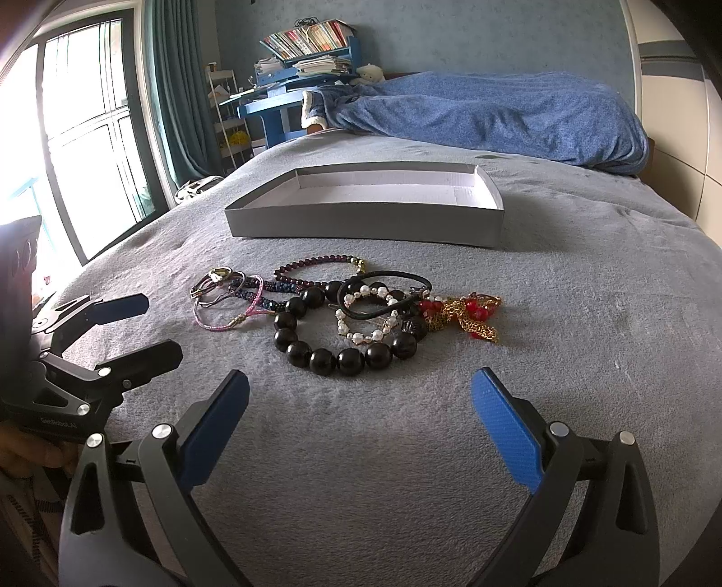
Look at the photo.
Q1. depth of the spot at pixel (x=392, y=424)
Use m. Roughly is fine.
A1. 0.11

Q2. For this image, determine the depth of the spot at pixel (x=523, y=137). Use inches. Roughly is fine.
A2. 27

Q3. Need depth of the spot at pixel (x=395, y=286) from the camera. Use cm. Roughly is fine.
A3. 19

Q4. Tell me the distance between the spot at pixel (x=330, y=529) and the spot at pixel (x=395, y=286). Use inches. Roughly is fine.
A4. 6

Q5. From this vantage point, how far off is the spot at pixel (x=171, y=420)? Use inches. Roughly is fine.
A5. 5

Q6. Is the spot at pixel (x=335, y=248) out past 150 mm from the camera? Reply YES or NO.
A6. YES

